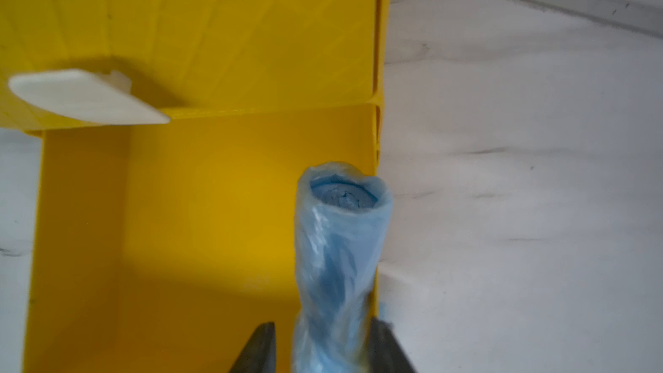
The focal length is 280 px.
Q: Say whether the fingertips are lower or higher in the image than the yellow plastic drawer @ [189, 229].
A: Lower
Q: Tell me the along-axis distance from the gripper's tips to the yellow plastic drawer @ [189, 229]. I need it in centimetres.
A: 10.0 cm
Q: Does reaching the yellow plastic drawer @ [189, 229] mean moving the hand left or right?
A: Left
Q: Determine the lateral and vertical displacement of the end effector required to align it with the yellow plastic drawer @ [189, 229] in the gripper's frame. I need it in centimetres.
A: Left by 9.5 cm, then down by 3.3 cm
